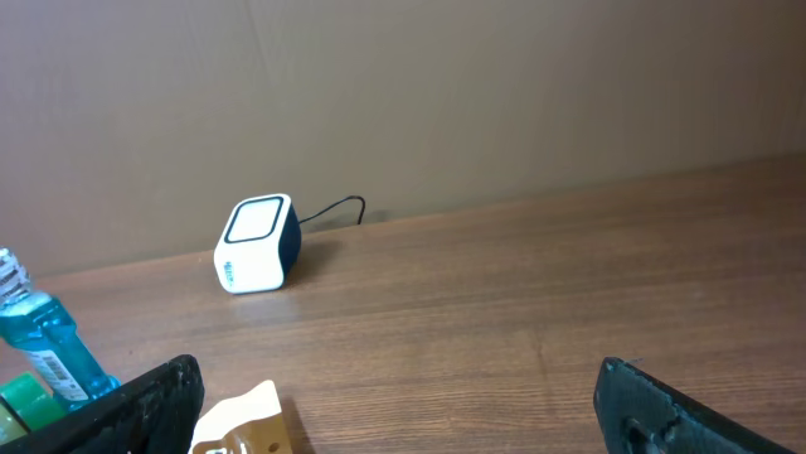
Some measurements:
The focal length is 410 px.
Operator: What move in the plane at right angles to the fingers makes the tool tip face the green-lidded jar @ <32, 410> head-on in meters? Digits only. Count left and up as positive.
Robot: (0.296, -0.199)
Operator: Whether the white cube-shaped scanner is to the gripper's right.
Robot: no
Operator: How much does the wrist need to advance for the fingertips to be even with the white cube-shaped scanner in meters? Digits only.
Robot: 0.369
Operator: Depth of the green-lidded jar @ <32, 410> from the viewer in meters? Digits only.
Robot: 0.326
